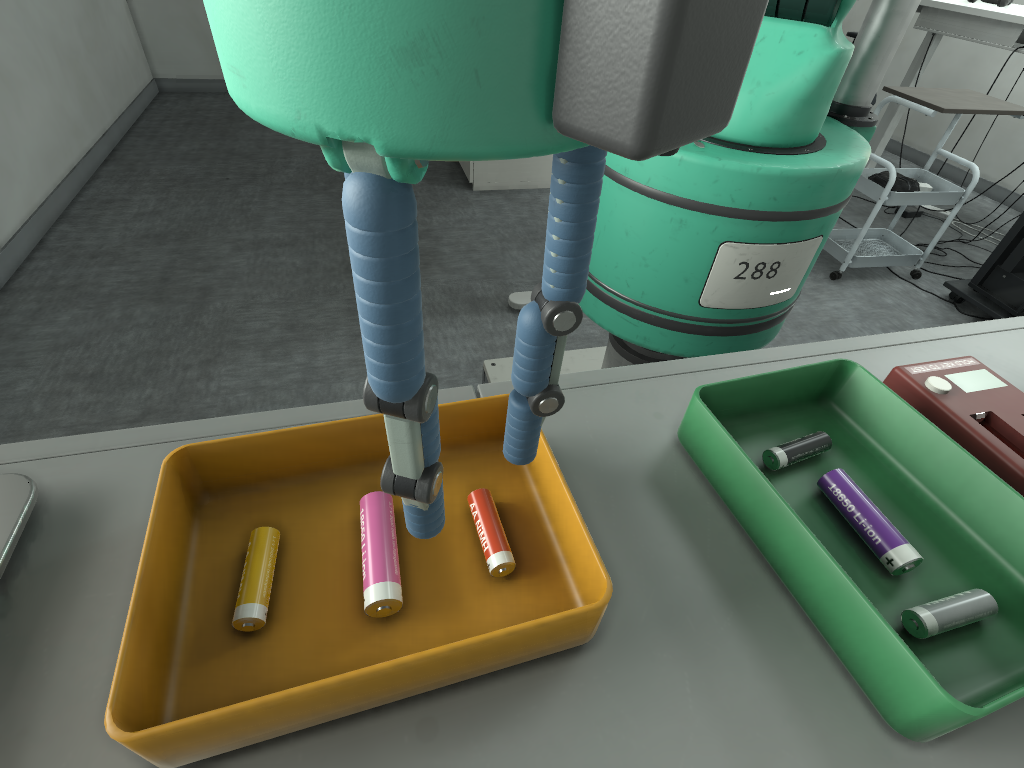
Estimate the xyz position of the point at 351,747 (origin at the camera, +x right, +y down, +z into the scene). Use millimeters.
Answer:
(-68, 154, 221)

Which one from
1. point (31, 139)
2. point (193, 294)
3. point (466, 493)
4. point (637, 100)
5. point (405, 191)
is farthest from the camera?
point (31, 139)

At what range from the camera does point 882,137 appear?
2.97m

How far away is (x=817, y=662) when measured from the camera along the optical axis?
0.855 feet

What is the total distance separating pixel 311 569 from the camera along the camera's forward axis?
0.27 m

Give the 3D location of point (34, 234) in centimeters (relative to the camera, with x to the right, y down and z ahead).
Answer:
(-183.6, -57.5, 200.0)

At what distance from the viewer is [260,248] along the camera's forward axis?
2108 millimetres

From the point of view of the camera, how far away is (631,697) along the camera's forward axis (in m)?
0.24

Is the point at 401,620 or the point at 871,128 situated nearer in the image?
the point at 401,620

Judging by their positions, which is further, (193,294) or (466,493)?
(193,294)

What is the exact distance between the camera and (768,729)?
0.778 feet

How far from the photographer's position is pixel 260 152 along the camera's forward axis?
286.3cm

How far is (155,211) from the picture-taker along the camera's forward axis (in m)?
2.27

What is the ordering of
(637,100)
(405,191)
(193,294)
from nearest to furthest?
1. (637,100)
2. (405,191)
3. (193,294)

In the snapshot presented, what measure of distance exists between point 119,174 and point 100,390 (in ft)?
5.42

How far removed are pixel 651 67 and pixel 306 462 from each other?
287 millimetres

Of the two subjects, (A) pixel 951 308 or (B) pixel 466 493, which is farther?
(A) pixel 951 308

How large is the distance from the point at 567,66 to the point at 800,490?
330mm

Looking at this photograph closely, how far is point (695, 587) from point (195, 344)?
176.6 centimetres

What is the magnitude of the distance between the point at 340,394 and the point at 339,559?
1.32 metres

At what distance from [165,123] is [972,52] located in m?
4.90

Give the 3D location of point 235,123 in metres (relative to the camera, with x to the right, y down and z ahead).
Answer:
(-1.689, -1.591, 3.177)

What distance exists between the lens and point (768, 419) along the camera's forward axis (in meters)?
0.38
